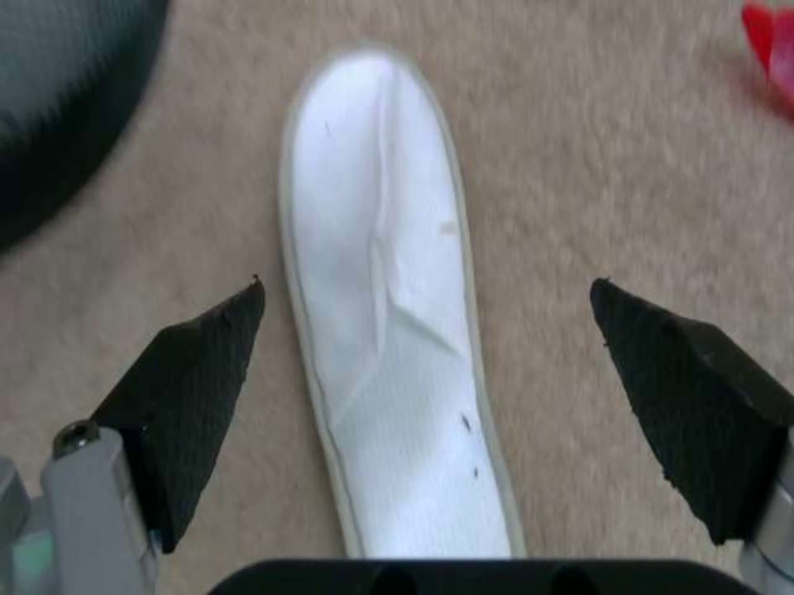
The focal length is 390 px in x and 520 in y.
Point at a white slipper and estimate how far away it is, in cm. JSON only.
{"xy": [373, 205], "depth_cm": 21.3}
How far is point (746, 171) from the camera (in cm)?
25.9
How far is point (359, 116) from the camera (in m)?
0.23
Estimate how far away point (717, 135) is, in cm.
26.5
